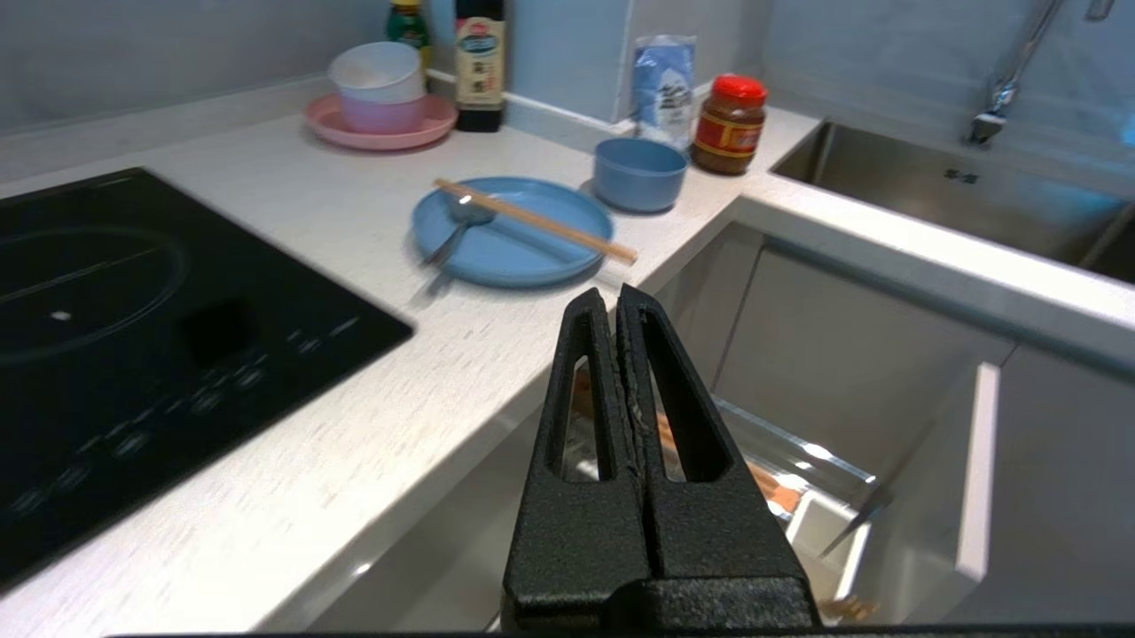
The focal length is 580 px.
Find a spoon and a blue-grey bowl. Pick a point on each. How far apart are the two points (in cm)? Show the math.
Spoon: at (465, 220), depth ≈ 60.0 cm
Blue-grey bowl: at (638, 174), depth ≈ 63.8 cm
Difference across the image ≈ 19.5 cm
Depth difference = 63.8 - 60.0 = 3.8 cm
Distance = √(difference across the image² + depth difference²) = √(19.5² + 3.8²) = 19.9 cm
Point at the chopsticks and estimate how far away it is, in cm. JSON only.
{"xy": [536, 221], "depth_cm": 56.9}
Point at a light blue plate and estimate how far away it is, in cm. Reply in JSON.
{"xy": [522, 253], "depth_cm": 57.3}
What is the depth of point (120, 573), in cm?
29.5
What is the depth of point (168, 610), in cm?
28.4
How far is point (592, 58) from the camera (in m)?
0.750
